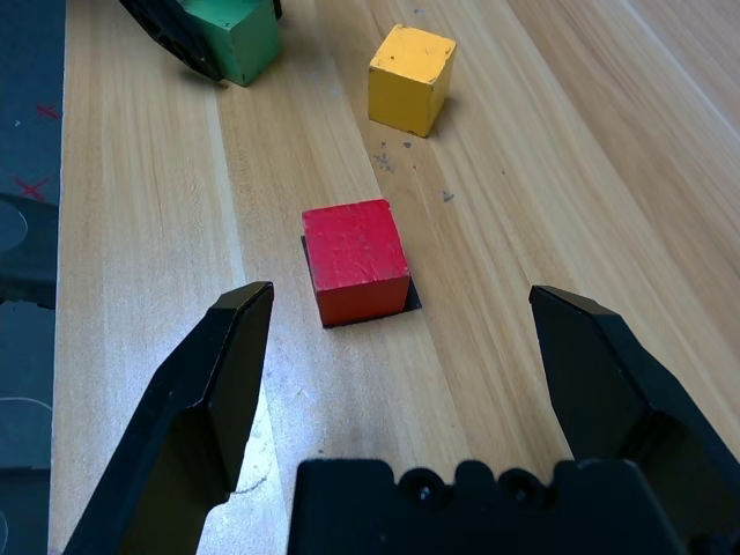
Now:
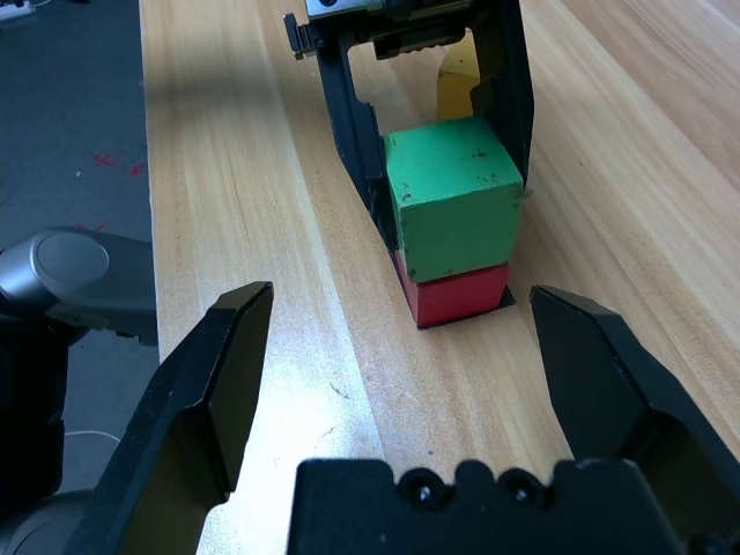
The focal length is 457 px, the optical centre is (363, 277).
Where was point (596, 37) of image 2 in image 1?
[535, 44]
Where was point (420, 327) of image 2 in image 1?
[325, 326]
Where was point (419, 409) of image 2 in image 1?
[314, 409]
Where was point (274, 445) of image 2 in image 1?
hidden
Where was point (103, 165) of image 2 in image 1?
[46, 118]
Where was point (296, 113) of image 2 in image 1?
[227, 93]
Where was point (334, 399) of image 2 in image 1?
hidden
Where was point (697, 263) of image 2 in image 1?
[597, 279]
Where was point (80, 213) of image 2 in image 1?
[18, 167]
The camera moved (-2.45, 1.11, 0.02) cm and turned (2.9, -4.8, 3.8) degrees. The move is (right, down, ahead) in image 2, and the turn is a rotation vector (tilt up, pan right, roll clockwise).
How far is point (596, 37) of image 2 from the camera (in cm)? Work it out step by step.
Same point in image 1: (535, 44)
Lens distortion: small
With the camera's turn undone = (535, 44) rotated by (-2.9, 4.8, -3.8) degrees = (560, 53)
Shift in x = 560 − 596 = -36 px
Pixels from centre = 560 − 363 = 197 px
Depth = (focal length × move right − pixels from centre × move ahead) / shift = (457 × (-2.45) − 197 × 0.02) / (-36) = (-1119.65 − 3.94) / (-36) = -1123.59 / (-36) = 31.2 cm
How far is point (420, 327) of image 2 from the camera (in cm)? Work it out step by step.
Same point in image 1: (325, 326)
Lens distortion: small
With the camera's turn undone = (325, 326) rotated by (-2.9, 4.8, -3.8) degrees = (367, 351)
Shift in x = 367 − 420 = -53 px
Pixels from centre = 367 − 363 = 4 px
Depth = (focal length × move right − pixels from centre × move ahead) / shift = (457 × (-2.45) − 4 × 0.02) / (-53) = (-1119.65 − 0.08) / (-53) = -1119.73 / (-53) = 21.1 cm
